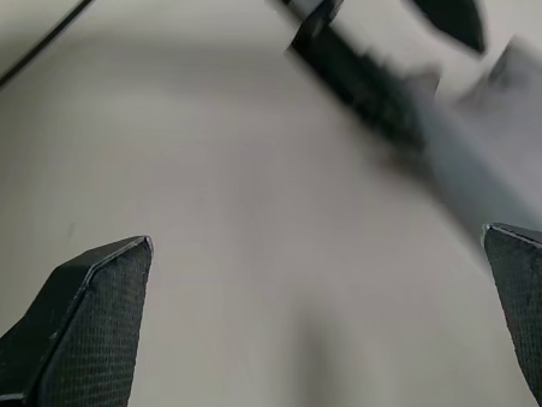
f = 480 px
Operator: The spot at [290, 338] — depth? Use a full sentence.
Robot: The depth of the spot at [290, 338] is 19.8 cm.
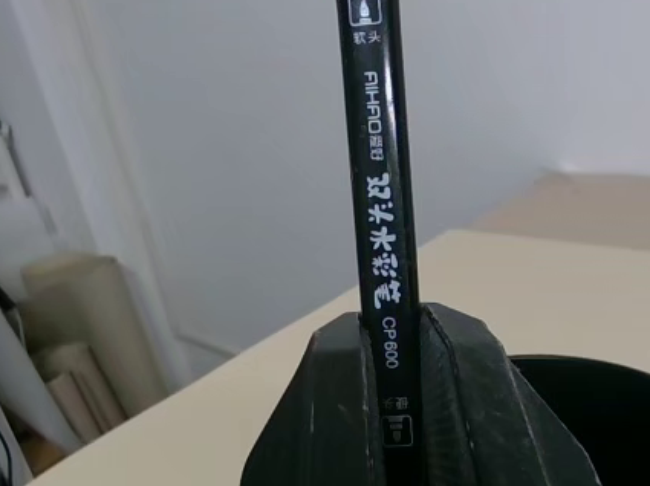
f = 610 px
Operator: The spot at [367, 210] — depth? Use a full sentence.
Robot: The depth of the spot at [367, 210] is 9.1 cm.
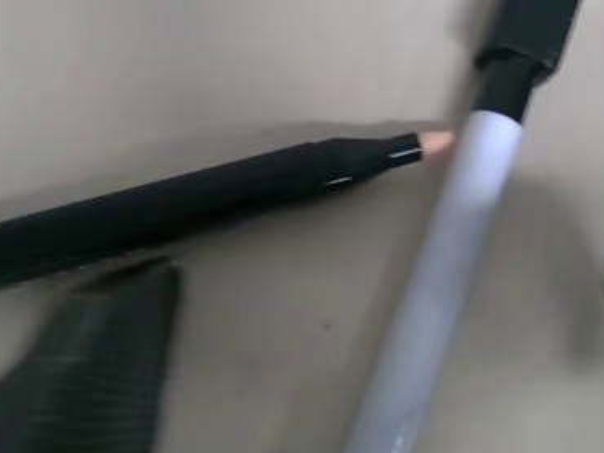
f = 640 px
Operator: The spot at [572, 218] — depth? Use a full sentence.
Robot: The depth of the spot at [572, 218] is 11.1 cm.
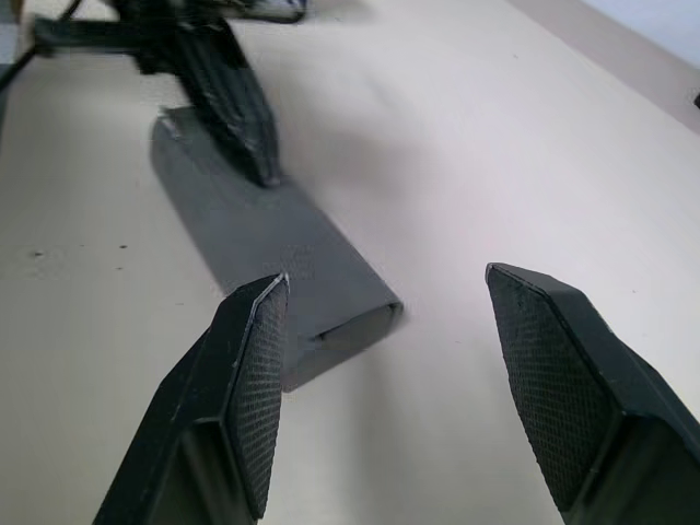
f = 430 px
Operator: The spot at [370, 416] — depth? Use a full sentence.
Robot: The depth of the spot at [370, 416] is 18.0 cm.
